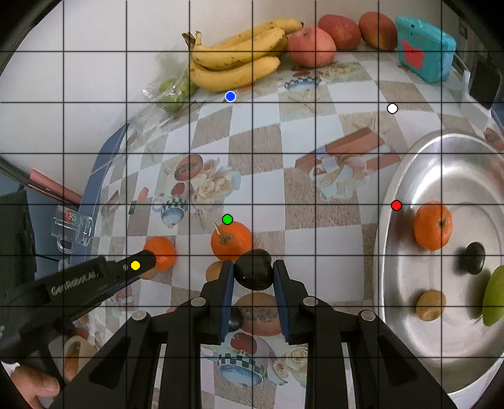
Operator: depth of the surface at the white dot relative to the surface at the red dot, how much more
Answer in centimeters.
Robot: 3.9 centimetres
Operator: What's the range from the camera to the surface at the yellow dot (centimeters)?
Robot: 13.8 centimetres
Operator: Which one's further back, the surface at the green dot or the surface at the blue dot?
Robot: the surface at the blue dot
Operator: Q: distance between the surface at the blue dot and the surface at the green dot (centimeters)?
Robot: 19.9 centimetres
